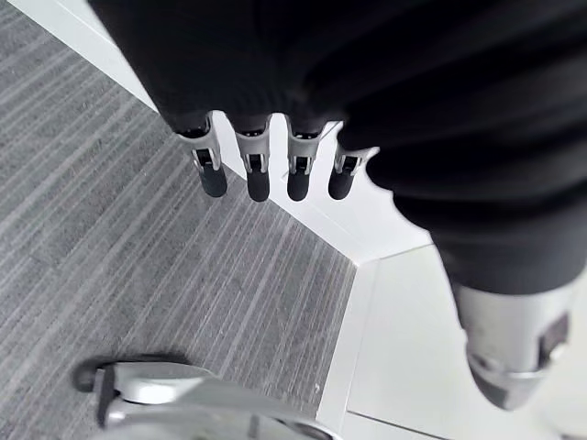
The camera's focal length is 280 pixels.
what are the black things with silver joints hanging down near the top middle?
robot hand fingers
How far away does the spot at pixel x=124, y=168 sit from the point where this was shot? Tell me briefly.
Roughly 59.9 centimeters.
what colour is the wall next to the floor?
white
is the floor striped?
yes, it has streaky lines
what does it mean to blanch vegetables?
boil briefly, then chill in ice water
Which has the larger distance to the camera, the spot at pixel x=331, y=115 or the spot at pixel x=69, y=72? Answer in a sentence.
The spot at pixel x=69, y=72 is further.
